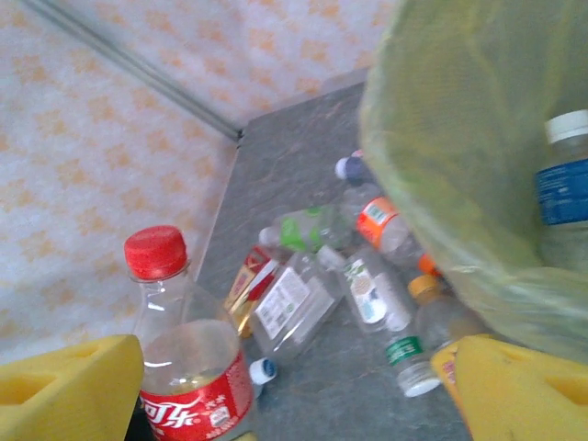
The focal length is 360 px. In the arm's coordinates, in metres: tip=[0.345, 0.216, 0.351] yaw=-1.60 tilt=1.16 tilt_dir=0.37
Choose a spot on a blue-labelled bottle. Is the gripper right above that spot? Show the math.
Blue-labelled bottle: pixel (562, 175)
Spot straight below the gripper: (559, 412)
Error right in the image: about 0.073 m
Error up in the image: about 0.154 m
Image right, in the arm's axes = (cos(yaw), sin(yaw)) = (cos(-1.60), sin(-1.60)) = (-0.029, -1.000)
Image up, in the arm's axes = (-sin(yaw), cos(yaw)) = (1.000, -0.029)
Move = error right * image right + error up * image up = 0.073 * (-0.029, -1.000) + 0.154 * (1.000, -0.029) = (0.152, -0.077) m
Target = tip + move = (0.345, 0.216) + (0.152, -0.077) = (0.497, 0.139) m
Length of the move = sqrt(0.152^2 + (-0.077)^2) = 0.170 m
Lined up (within 0.02 m)? 0.170 >= 0.02, so no
